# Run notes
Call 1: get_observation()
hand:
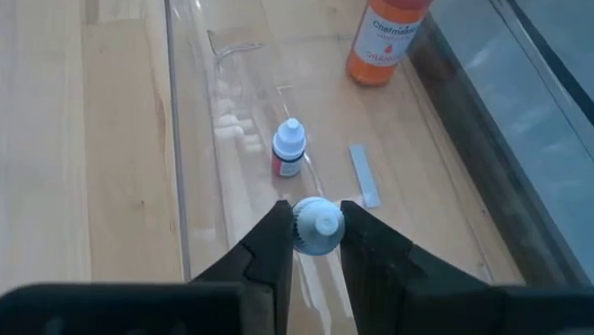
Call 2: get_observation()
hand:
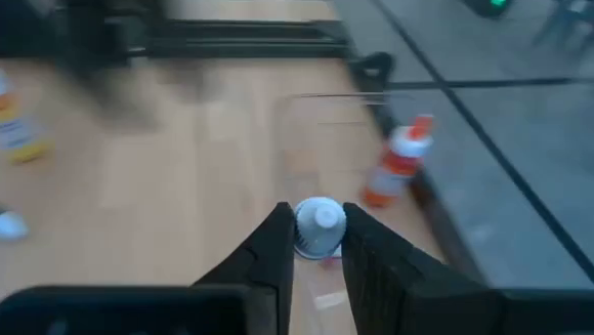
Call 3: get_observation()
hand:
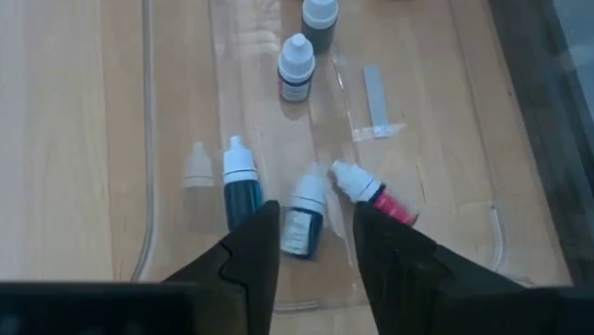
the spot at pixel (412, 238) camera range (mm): 81
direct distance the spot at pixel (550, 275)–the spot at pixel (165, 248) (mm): 195
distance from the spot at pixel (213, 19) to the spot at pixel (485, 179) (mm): 175
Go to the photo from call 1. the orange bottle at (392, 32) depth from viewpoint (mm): 193
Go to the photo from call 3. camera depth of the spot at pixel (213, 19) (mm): 191
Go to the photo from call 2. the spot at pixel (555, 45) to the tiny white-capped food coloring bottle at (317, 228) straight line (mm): 3270
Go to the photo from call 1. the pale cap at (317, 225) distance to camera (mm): 94
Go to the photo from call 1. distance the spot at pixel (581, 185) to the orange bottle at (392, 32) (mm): 154
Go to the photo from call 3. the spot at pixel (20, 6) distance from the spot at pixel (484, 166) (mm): 281
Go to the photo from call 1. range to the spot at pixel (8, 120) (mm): 200
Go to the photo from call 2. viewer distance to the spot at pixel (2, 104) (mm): 281
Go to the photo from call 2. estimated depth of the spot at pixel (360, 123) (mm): 434
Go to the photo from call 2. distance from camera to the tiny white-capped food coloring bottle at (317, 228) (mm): 95
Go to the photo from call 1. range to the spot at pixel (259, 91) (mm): 223
